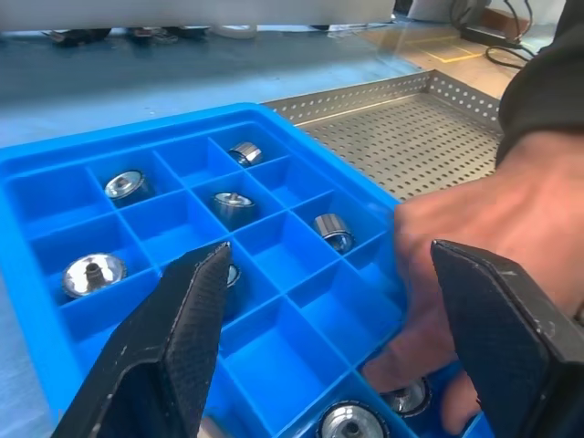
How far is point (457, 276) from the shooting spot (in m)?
0.091

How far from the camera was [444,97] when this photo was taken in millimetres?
606

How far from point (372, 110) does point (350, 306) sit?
36.7cm

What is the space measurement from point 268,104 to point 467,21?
946 millimetres

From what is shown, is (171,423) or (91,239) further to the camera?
(91,239)

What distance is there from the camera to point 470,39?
97.0 centimetres

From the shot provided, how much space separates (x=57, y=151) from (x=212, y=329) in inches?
9.18

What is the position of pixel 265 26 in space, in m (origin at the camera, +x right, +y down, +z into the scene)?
(-0.056, -0.391, 0.724)

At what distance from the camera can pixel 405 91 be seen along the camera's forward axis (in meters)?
0.589

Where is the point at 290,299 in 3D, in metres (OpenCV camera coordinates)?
(-0.002, 0.048, 0.213)

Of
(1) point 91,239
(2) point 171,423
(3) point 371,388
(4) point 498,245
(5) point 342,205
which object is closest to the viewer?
(2) point 171,423

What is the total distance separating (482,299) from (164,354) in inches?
2.64

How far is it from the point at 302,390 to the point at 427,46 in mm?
889

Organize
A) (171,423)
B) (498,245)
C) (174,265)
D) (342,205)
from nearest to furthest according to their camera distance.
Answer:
(171,423), (174,265), (498,245), (342,205)

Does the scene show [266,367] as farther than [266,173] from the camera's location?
No

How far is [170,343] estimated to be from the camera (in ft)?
0.209

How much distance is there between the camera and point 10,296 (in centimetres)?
16.6

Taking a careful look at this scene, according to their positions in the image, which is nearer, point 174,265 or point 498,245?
point 174,265

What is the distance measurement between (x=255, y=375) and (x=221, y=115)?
0.224 meters

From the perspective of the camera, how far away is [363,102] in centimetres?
52.6

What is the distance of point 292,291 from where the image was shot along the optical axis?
219 mm

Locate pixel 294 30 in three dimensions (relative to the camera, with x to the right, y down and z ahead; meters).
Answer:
(0.001, -0.399, 0.753)

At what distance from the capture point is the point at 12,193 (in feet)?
0.764
